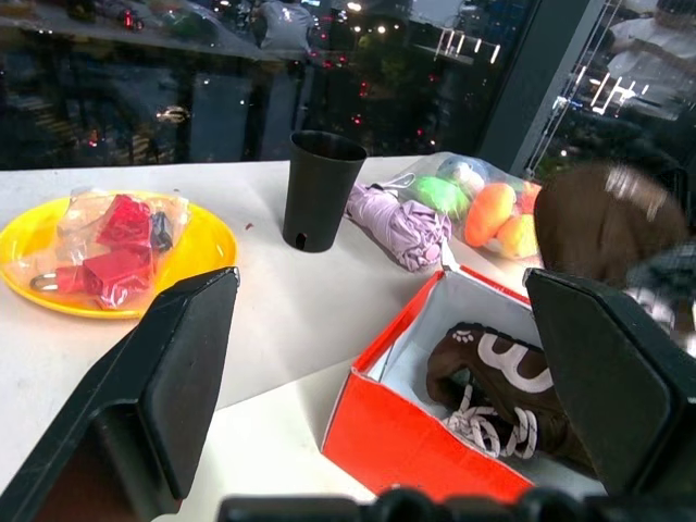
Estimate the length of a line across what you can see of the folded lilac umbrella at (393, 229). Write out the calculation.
True size ≈ 5.9 cm
Endpoints: (385, 248), (408, 200)
Apparent size = √((408 - 385)² + (248 - 200)²) = 53 px
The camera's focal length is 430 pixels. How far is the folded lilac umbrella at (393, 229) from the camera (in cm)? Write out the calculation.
Depth = focal length × true size / apparent size = 430 × 5.9 / 53 = 47.9 cm
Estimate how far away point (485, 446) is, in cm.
25.0
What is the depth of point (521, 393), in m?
0.251
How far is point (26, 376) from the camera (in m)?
0.265
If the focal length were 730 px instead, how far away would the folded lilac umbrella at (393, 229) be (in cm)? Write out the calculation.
Depth = focal length × true size / apparent size = 730 × 5.9 / 53 = 81.3 cm
